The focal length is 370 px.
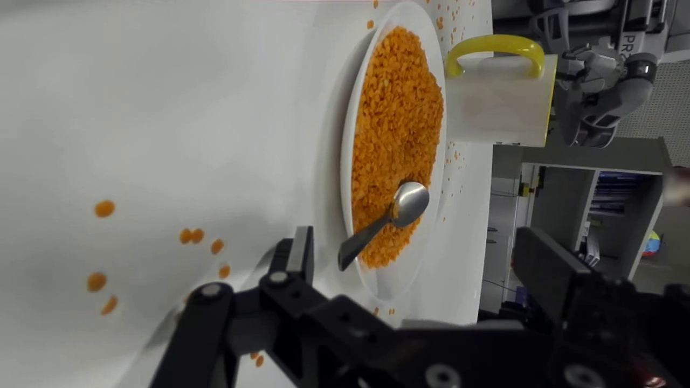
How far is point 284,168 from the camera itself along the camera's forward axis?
0.153 metres

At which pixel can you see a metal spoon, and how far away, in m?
(411, 204), 0.260 m

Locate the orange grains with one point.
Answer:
[397,107]

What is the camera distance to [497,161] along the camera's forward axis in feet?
7.527

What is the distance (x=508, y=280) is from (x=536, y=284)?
8.948 ft

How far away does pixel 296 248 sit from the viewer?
13.6cm

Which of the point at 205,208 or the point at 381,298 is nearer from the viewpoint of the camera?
the point at 205,208

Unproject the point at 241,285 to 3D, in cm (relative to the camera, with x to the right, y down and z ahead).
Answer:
(-3.6, 3.4, 13.7)

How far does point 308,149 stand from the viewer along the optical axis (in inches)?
6.57

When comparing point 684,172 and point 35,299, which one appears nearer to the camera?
point 35,299

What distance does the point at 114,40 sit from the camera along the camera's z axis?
3.45 inches

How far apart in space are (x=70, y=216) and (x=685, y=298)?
0.162 meters

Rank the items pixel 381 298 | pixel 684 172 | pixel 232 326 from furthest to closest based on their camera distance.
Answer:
pixel 684 172 > pixel 381 298 > pixel 232 326

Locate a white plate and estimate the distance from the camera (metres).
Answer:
[349,140], 0.173 metres

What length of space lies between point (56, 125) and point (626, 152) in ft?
8.824

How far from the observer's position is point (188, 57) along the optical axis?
4.19 inches

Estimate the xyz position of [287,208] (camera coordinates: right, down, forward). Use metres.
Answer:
(-0.022, 0.006, 0.157)

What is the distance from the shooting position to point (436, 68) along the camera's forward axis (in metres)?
0.280

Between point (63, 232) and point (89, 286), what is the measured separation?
1.5 centimetres

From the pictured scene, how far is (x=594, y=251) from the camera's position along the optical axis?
2.527 meters
